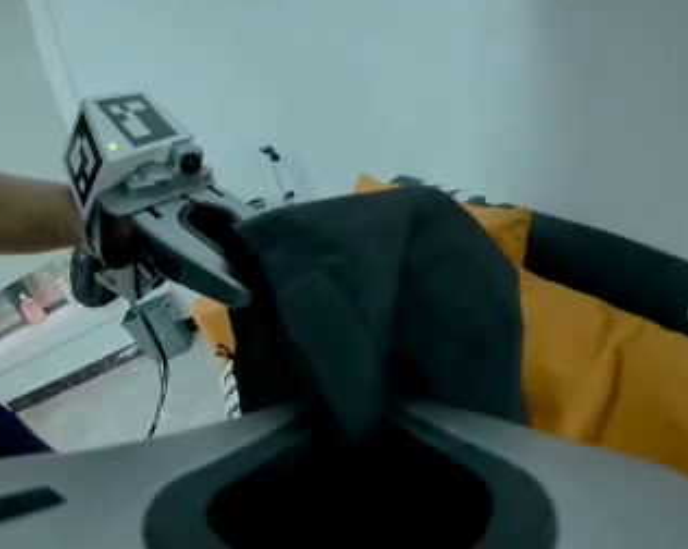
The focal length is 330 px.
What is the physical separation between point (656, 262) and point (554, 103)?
0.822ft

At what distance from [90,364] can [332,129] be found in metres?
1.74

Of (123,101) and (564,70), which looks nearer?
(123,101)

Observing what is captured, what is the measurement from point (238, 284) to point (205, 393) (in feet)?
4.35

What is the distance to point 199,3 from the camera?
1.13 meters

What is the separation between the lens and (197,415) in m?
1.25

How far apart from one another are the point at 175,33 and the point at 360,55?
1.05 m

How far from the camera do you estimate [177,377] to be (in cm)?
141.8

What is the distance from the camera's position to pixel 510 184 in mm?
520

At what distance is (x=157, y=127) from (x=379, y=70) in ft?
2.09

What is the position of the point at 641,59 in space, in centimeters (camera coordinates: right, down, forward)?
(32.6, -22.5, 23.6)

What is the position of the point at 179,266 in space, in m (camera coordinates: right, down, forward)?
(-0.110, -0.003, 0.209)

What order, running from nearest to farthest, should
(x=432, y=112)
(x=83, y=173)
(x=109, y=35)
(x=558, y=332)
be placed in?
(x=83, y=173), (x=558, y=332), (x=432, y=112), (x=109, y=35)

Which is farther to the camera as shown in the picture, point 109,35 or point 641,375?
point 109,35

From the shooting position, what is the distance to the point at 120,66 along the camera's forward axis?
1.15 metres

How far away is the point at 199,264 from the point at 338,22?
2.812 ft

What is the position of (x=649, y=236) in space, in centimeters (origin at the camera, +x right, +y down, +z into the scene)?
(39.0, -3.8, 32.6)

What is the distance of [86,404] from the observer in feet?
4.77

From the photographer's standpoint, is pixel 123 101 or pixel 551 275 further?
pixel 551 275

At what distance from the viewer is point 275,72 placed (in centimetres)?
123.6

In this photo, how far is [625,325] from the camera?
263 millimetres

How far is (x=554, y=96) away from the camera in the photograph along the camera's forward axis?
36.5cm

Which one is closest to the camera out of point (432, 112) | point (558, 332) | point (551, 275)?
point (558, 332)
